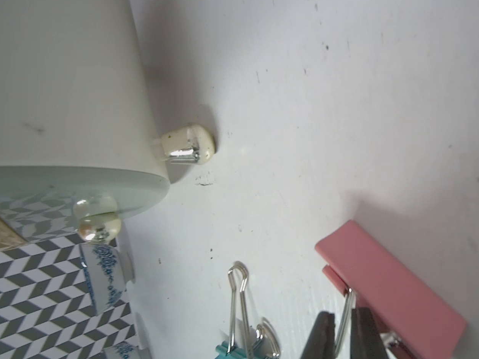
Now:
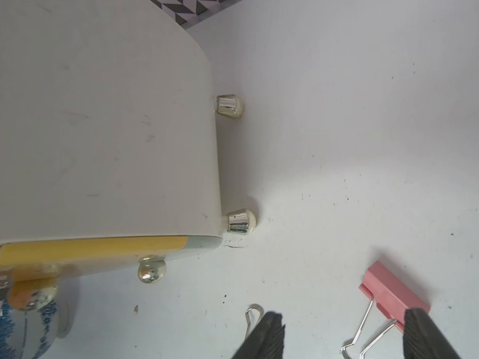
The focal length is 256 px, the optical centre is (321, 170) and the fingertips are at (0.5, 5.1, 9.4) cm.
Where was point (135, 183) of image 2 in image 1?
out of view
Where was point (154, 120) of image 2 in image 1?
out of view
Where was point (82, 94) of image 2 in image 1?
out of view
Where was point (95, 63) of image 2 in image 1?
out of view
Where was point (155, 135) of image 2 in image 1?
out of view
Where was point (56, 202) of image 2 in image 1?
out of view
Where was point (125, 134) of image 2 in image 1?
out of view
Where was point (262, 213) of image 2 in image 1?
[219, 126]
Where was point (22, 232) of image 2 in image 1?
out of view
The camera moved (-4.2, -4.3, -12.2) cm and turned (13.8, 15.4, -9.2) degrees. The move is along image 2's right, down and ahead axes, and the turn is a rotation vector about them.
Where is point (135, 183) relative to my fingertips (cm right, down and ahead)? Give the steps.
Match in image 1: out of view, so can't triangulate
Depth by eye ≈ 14.7 cm
Right of the camera = (x - centre x) · depth / focal length = (135 - 321) · 14.7 / 256 = -10.7 cm
Down from the camera = (y - centre y) · depth / focal length = (183 - 170) · 14.7 / 256 = 0.7 cm
Offset = (right, down, depth) - fingertips = (-10.7, 0.7, 14.7) - (0.5, 5.1, 9.4) = (-11.2, -4.4, 5.3) cm
If I closed now, would that point be between the fingertips? no
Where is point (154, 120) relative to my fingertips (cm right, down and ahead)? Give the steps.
Match in image 1: out of view, so can't triangulate
Depth by eye ≈ 16.5 cm
Right of the camera ≈ -10.9 cm
Down from the camera ≈ -3.1 cm
Offset = (right, down, depth) - fingertips = (-10.9, -3.1, 16.5) - (0.5, 5.1, 9.4) = (-11.4, -8.2, 7.1) cm
If I closed now, would that point be between the fingertips? no
